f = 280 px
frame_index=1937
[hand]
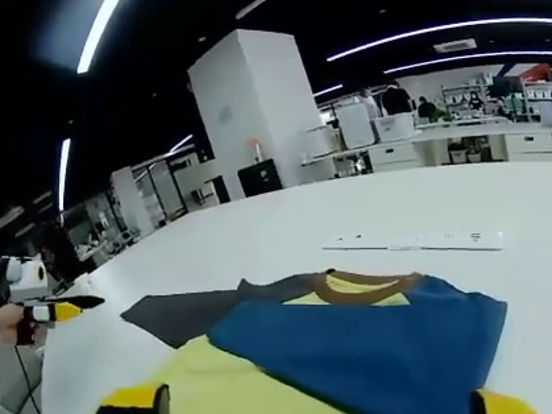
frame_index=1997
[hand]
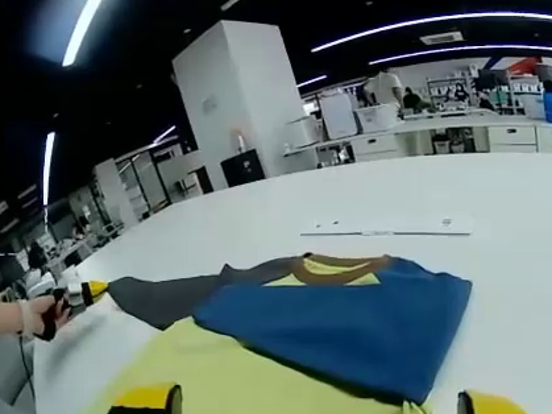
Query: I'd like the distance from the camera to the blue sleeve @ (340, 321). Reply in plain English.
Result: The distance from the camera to the blue sleeve @ (340, 321) comes out to 9.3 inches.
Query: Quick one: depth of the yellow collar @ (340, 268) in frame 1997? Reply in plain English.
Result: The camera is separated from the yellow collar @ (340, 268) in frame 1997 by 13.1 inches.
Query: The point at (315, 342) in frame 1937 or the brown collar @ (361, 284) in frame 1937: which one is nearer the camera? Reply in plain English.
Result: Of the point at (315, 342) in frame 1937 and the brown collar @ (361, 284) in frame 1937, the lower depth value goes to the point at (315, 342) in frame 1937.
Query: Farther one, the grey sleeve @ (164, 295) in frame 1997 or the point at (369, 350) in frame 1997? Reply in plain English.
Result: Between the grey sleeve @ (164, 295) in frame 1997 and the point at (369, 350) in frame 1997, the more distant from the lens is the grey sleeve @ (164, 295) in frame 1997.
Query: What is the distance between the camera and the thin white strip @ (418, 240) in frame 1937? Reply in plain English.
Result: The distance between the lens and the thin white strip @ (418, 240) in frame 1937 is 14.9 inches.
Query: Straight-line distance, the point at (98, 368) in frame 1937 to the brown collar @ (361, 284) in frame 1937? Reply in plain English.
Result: The actual distance between the point at (98, 368) in frame 1937 and the brown collar @ (361, 284) in frame 1937 is close to 17.0 inches.
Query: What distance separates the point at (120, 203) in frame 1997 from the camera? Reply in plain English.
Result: The point at (120, 203) in frame 1997 lies at roughly 224.9 inches from the camera.
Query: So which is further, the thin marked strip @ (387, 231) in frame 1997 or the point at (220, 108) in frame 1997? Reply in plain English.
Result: Between the thin marked strip @ (387, 231) in frame 1997 and the point at (220, 108) in frame 1997, the more distant from the lens is the point at (220, 108) in frame 1997.
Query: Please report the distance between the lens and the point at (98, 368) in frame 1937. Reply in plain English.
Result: Relative to the camera, the point at (98, 368) in frame 1937 sits at a depth of 12.9 inches.
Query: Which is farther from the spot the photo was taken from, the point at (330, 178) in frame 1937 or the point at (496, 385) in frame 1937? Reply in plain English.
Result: Of the point at (330, 178) in frame 1937 and the point at (496, 385) in frame 1937, the one farther from the camera is the point at (330, 178) in frame 1937.
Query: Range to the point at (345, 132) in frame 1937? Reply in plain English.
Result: The point at (345, 132) in frame 1937 is at a depth of 93.4 inches.
